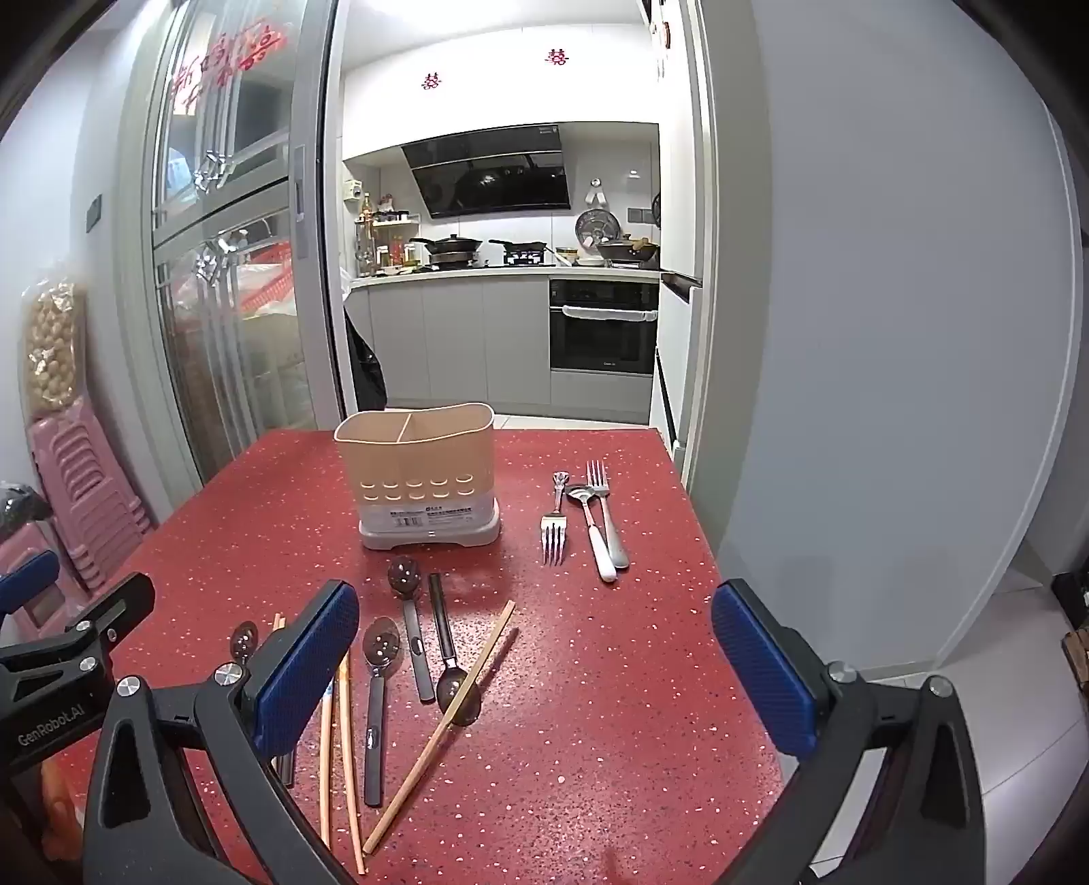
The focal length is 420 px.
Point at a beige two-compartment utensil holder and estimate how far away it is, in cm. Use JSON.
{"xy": [421, 468], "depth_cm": 38.9}
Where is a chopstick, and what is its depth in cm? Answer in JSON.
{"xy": [508, 610], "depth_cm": 34.3}
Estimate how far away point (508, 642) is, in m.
0.32
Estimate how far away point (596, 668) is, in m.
0.30
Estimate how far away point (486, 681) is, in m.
0.29
